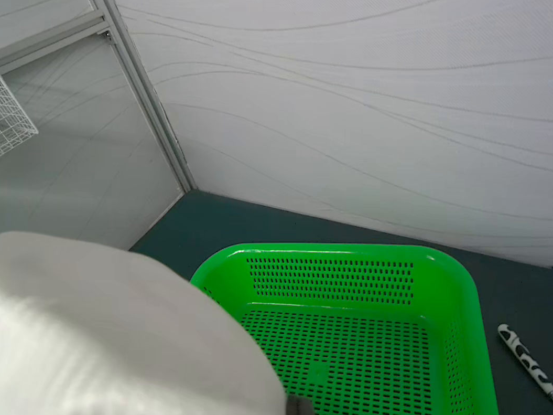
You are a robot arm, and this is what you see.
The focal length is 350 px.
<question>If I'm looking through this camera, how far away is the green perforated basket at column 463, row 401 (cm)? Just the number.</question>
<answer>36.8</answer>
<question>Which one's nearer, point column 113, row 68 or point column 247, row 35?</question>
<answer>point column 247, row 35</answer>
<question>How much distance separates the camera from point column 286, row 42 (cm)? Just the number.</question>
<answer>54.2</answer>
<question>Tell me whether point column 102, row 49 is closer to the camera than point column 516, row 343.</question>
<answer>No.</answer>
